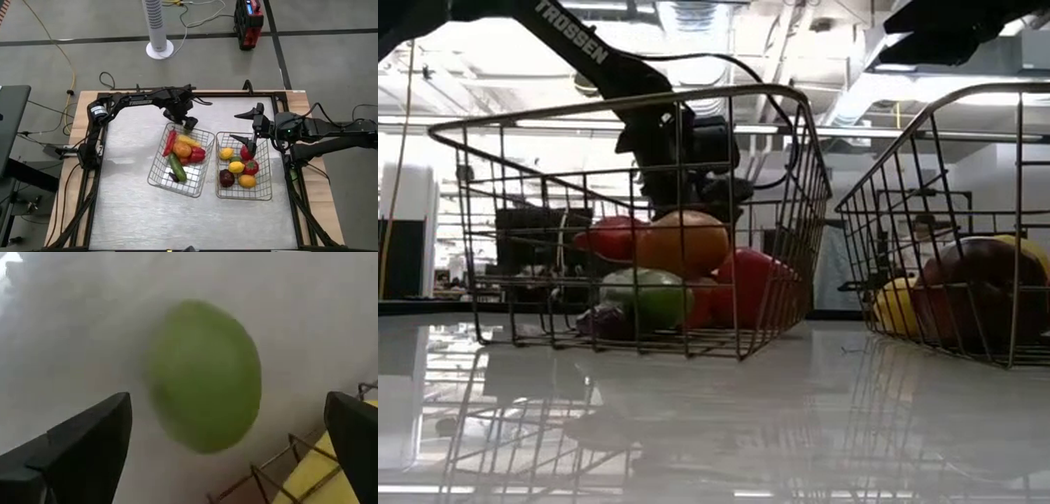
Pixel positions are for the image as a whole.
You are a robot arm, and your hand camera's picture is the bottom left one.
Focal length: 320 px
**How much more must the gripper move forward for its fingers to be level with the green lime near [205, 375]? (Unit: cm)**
2.0

